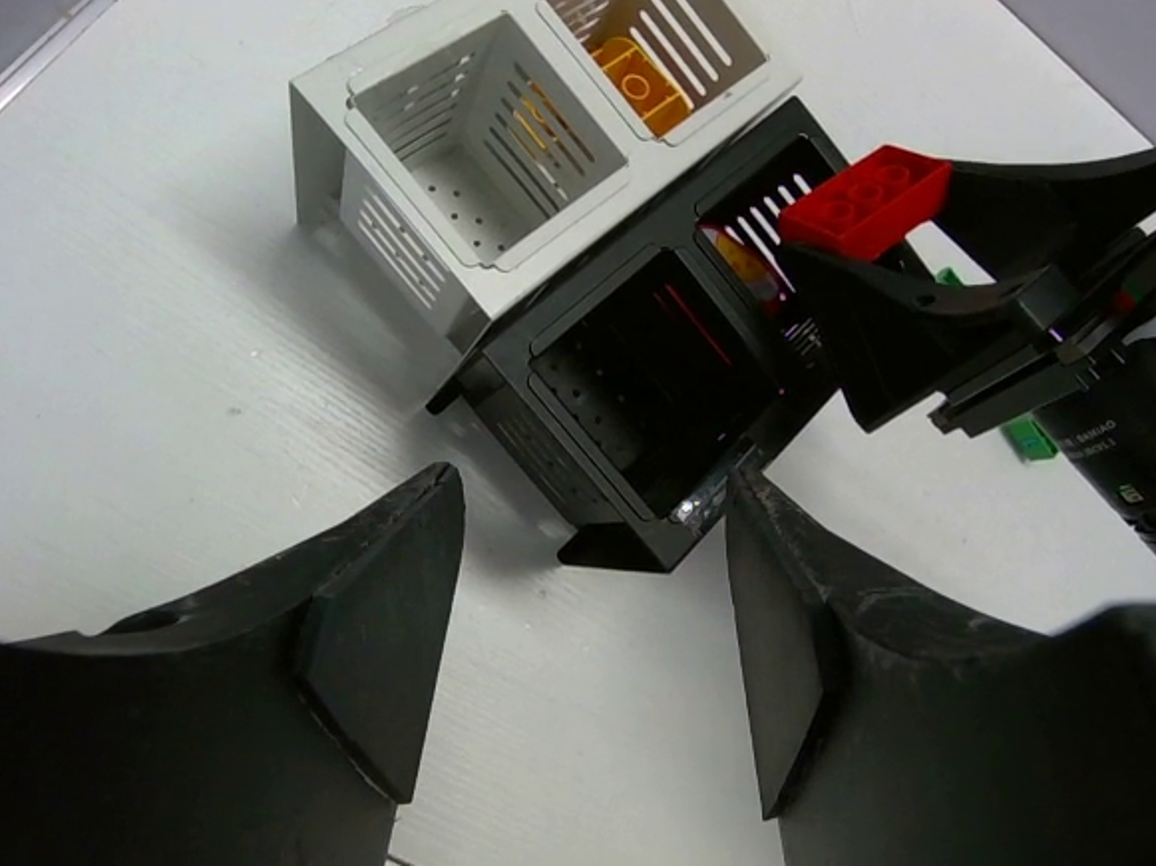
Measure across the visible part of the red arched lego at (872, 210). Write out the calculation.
Real span ~ 3.7 cm
Endpoints: (844, 169), (894, 243)
Span in pixels = sqrt((894 - 844)**2 + (243 - 169)**2) = 89 px
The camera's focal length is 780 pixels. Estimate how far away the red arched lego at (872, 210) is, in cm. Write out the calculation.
Distance = focal length * real span / span in pixels = 780 * 3.7 / 89 = 32.4 cm
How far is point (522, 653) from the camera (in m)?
0.386
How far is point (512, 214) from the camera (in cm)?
39.8
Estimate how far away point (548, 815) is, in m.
0.377
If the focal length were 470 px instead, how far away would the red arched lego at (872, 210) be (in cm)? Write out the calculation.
Distance = focal length * real span / span in pixels = 470 * 3.7 / 89 = 19.5 cm
